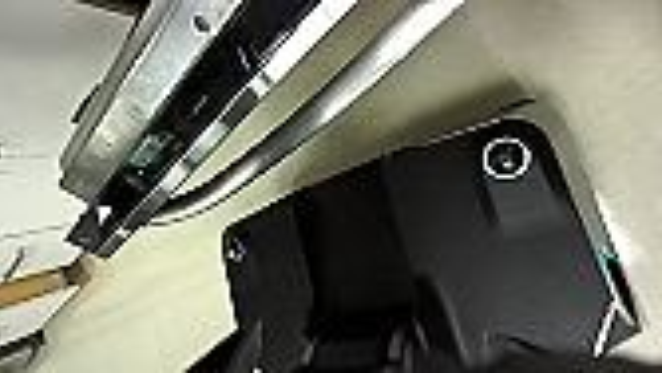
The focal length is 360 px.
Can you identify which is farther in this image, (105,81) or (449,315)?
(449,315)

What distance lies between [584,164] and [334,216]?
18.55 inches

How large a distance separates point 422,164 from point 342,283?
26.7 cm

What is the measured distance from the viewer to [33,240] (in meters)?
1.385

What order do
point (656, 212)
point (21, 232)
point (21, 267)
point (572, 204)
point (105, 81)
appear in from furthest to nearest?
point (21, 267)
point (21, 232)
point (656, 212)
point (572, 204)
point (105, 81)

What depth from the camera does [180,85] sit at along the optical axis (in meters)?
0.272

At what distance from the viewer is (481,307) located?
481 millimetres

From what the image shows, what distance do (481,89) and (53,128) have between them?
98.3 cm

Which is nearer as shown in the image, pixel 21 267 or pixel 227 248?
pixel 227 248

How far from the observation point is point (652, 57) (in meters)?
0.603

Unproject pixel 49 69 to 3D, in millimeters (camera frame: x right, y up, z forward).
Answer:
(-552, 230, 697)

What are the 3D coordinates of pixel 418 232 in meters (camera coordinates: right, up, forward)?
(0.129, -0.067, 0.530)

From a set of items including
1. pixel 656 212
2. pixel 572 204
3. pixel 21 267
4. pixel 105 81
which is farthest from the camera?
pixel 21 267

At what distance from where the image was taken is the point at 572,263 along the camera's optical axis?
0.436 meters

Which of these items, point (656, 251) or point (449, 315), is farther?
point (656, 251)

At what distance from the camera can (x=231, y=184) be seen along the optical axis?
378mm

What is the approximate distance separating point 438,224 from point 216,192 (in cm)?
30.9

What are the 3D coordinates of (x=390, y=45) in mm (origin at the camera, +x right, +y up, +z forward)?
(43, 103, 262)

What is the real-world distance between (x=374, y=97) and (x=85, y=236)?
657 mm

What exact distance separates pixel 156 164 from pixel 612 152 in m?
0.735

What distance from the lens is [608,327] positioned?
1.375ft

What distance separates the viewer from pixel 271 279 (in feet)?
2.308

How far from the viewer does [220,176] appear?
39.0cm
